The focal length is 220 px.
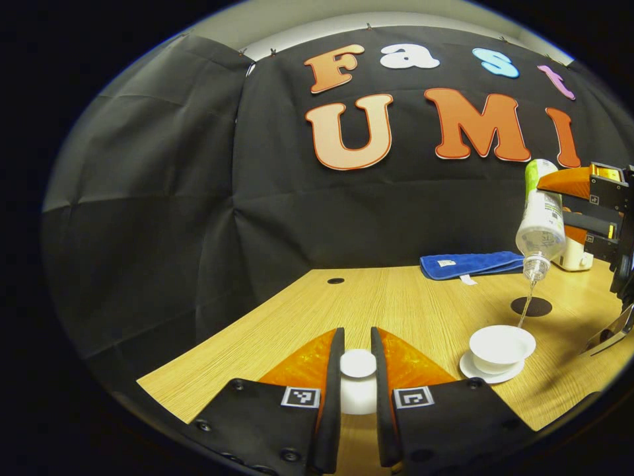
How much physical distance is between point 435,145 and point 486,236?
401 millimetres

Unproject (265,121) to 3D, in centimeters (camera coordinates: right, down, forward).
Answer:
(-23.3, -52.6, 72.4)

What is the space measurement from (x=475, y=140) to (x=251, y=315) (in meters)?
0.877

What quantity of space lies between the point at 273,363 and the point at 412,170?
70.1 cm

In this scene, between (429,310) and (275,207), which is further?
(275,207)

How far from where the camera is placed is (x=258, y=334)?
1.179 feet

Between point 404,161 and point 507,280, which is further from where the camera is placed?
point 404,161

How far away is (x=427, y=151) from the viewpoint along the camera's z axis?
57.2 cm

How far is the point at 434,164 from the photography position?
576 millimetres

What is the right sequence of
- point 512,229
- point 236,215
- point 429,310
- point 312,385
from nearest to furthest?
point 312,385 → point 429,310 → point 512,229 → point 236,215

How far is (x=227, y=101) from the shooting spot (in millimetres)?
649

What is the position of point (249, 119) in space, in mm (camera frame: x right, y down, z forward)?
(-303, -543, 713)

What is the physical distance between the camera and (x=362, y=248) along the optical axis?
76.9 cm

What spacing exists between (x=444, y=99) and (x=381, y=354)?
820 millimetres

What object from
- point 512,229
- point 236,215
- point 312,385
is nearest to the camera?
point 312,385

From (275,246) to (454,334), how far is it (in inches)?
27.31

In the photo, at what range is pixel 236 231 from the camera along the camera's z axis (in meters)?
0.769

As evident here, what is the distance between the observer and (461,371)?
171 mm

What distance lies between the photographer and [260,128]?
28.65 inches

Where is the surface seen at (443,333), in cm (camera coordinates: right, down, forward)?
(21.1, 19.1, 28.3)

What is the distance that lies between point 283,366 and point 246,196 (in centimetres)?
76.4

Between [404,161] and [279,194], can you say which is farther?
[279,194]

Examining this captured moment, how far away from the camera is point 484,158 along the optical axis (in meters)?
0.484
